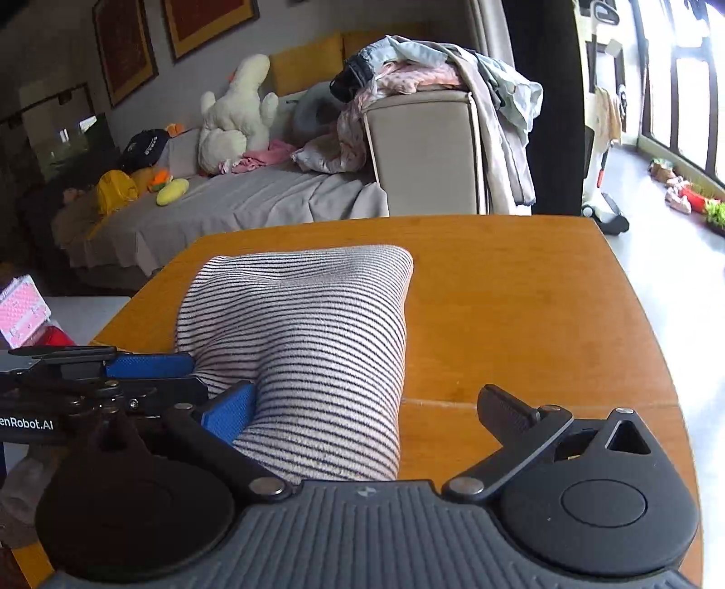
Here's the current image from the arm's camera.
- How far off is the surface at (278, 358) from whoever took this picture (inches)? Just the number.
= 5.4
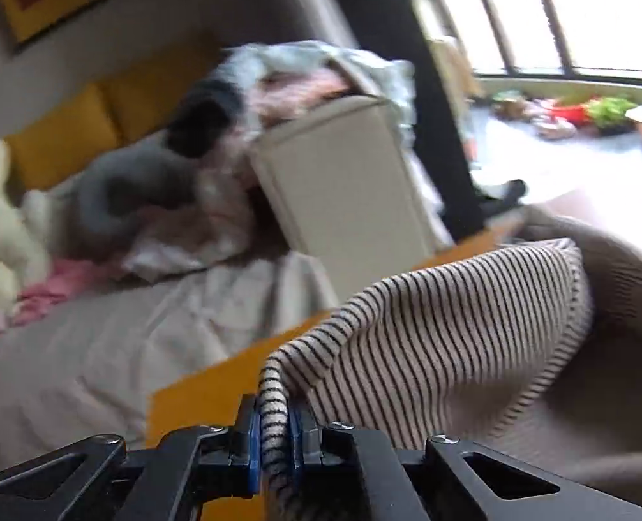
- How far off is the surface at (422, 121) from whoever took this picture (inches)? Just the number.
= 50.7
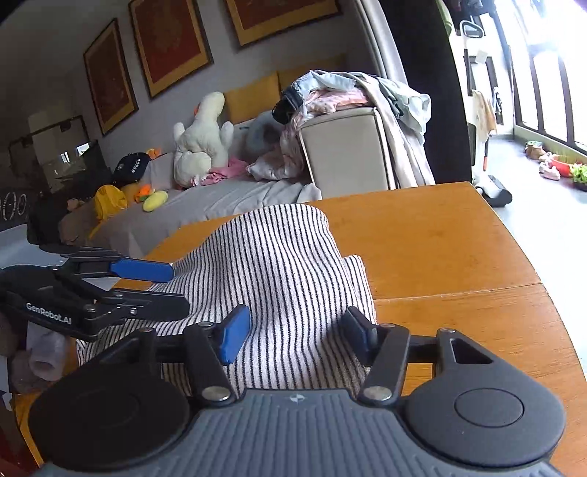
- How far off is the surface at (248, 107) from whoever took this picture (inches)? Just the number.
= 58.4
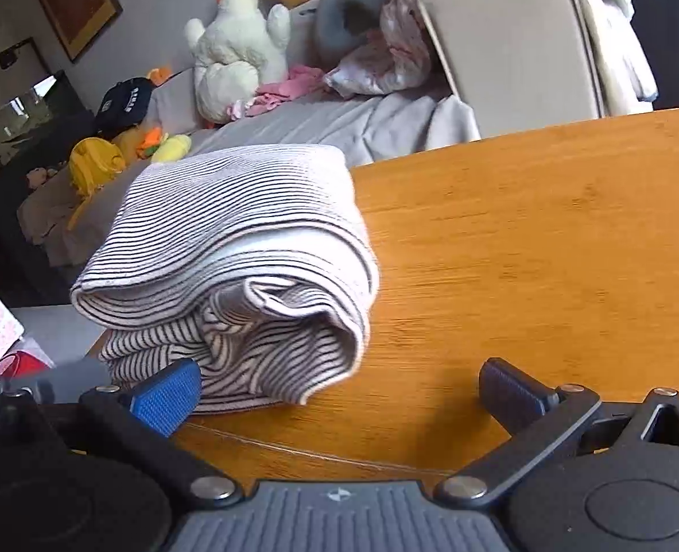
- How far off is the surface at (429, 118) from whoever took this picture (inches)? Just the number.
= 26.7
